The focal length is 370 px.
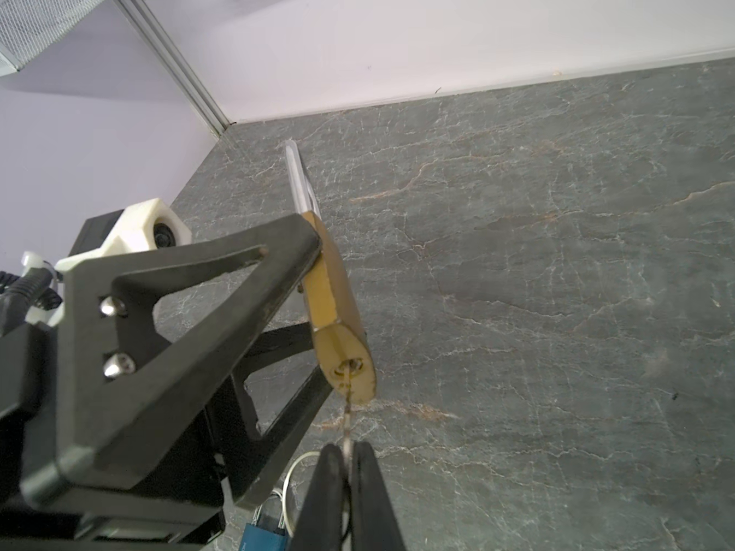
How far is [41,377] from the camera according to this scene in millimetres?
94

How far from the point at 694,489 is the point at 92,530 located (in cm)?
30.6

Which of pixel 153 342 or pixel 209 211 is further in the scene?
pixel 209 211

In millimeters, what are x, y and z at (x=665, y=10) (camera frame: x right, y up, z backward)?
(316, 266, -399)

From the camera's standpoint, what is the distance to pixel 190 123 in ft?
2.451

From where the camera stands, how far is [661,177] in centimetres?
34.8

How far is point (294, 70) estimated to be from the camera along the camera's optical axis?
0.630m

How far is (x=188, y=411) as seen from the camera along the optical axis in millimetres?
97

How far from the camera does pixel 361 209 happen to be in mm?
471

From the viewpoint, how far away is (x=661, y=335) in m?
0.284

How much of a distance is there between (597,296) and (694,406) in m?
0.088

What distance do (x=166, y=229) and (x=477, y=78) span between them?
486 mm

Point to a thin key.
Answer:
[347, 424]

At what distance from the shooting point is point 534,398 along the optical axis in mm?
292

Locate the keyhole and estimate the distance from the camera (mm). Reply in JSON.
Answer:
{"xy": [347, 370], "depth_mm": 124}

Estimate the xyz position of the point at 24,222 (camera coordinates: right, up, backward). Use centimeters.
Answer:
(-52.7, 7.7, -52.8)

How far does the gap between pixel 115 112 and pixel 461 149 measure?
60.9cm

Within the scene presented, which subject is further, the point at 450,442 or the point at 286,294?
the point at 450,442

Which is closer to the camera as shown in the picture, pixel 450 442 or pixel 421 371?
pixel 450 442
